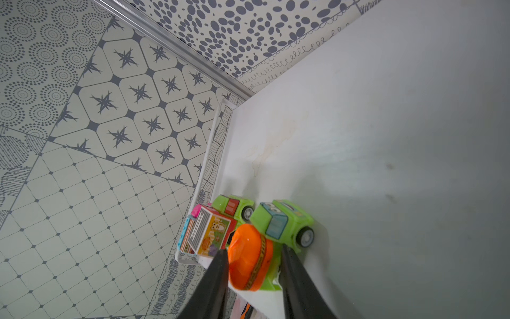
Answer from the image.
To aim at the orange drum at x=250, y=249, where should the TCP go, across and up or down? Roughly is fine.
Answer:
left by 2mm, up by 4mm
